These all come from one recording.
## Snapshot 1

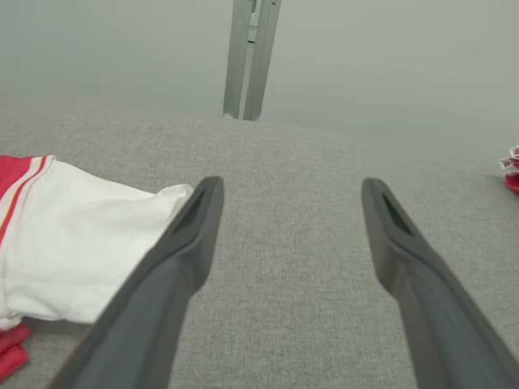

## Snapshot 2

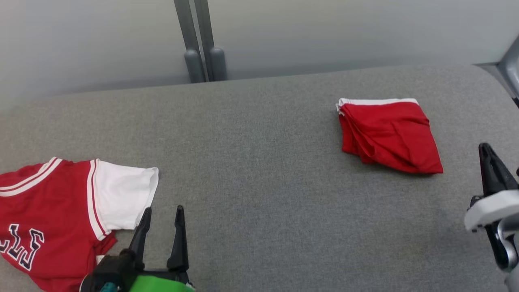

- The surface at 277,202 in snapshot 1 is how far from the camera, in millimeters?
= 294
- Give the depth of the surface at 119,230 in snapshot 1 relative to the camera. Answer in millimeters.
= 235
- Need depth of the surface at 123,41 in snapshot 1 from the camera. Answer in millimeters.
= 627
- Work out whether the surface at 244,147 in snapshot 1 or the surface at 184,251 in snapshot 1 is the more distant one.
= surface at 244,147 in snapshot 1
